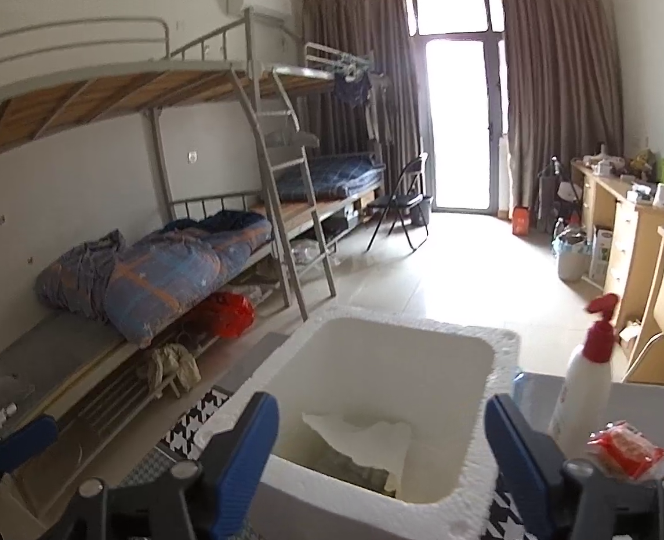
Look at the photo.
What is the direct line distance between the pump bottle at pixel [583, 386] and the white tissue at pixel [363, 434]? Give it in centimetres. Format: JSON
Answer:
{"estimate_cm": 19}
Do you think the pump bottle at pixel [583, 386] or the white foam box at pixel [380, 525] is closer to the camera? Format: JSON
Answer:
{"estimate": "white foam box"}
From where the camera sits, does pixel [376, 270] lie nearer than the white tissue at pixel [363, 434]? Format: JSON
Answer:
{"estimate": false}
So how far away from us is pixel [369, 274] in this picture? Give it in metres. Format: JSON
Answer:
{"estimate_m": 2.55}
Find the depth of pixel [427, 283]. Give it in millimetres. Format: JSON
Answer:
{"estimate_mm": 2311}
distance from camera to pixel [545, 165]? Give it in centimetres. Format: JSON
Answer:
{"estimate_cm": 289}
